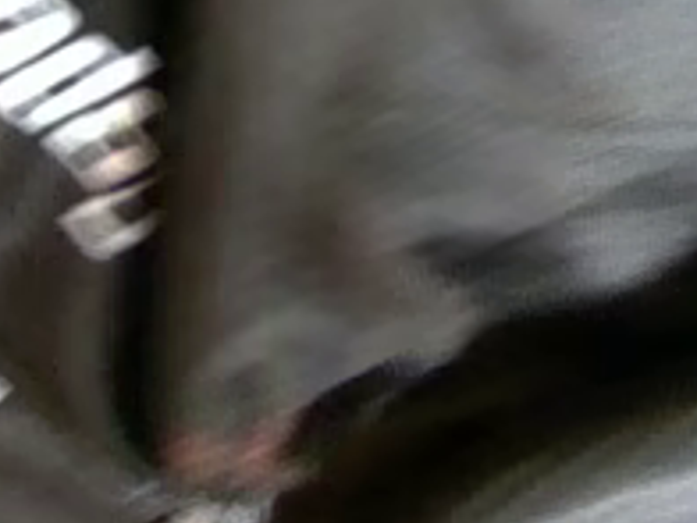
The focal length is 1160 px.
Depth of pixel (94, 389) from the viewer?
127 millimetres
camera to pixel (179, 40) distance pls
116 millimetres
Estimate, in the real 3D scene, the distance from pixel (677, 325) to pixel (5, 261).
77 millimetres
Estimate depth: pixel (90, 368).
126 millimetres
